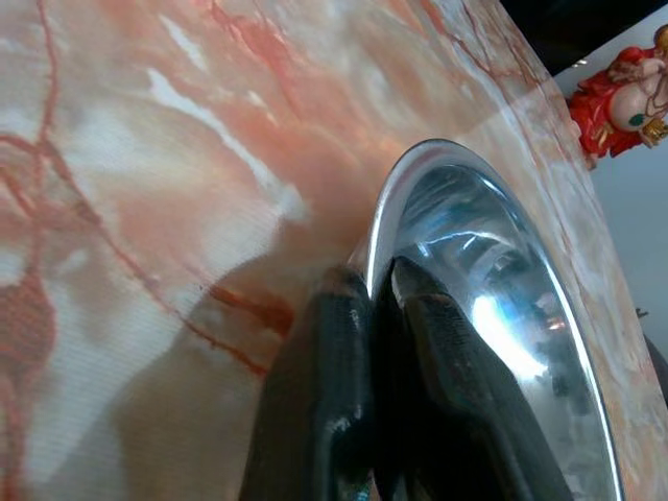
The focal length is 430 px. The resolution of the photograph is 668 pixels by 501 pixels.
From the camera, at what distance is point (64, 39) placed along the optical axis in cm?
12.1

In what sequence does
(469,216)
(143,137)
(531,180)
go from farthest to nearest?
(531,180)
(469,216)
(143,137)

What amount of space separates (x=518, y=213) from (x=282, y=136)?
11.3 cm

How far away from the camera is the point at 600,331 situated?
1.219 feet

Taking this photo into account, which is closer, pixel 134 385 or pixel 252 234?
pixel 134 385

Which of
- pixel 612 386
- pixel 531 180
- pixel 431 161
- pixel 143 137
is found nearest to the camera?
pixel 143 137

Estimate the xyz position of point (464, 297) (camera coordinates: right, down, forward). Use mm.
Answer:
(58, 21, 193)

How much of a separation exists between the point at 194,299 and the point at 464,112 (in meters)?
0.29

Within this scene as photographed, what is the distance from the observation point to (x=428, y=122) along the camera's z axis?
276 mm

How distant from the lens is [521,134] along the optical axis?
43.7 cm

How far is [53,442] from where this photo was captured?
8.3 centimetres

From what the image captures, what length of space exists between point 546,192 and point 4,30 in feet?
1.40

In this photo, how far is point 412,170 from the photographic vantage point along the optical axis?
0.14 m

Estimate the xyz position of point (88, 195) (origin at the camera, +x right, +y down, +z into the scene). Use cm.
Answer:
(-6.4, -1.4, 10.7)

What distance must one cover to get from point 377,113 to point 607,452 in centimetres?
19.7

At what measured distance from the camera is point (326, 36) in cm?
22.6

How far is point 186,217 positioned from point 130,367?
0.05 meters

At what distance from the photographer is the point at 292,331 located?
0.08 m

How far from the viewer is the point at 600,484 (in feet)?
0.58

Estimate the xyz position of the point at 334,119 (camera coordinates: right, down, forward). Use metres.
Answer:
(-0.001, -0.063, 0.199)

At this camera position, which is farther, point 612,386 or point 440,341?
point 612,386

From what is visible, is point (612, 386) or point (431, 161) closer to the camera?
point (431, 161)
